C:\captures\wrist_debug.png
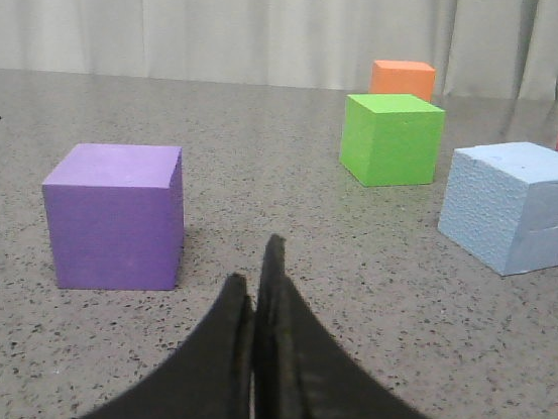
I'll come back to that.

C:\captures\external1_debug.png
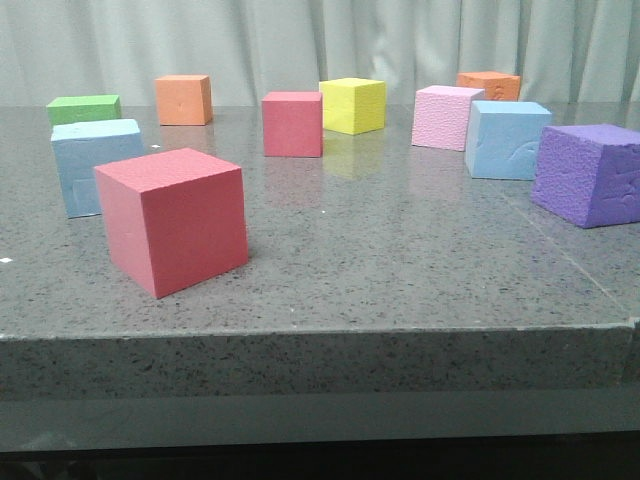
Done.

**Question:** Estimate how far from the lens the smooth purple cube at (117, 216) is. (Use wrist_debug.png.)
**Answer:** approx. 9.5 inches

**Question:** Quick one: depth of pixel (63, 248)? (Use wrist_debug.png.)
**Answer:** approx. 9.7 inches

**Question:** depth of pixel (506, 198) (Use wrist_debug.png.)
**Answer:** approx. 11.3 inches

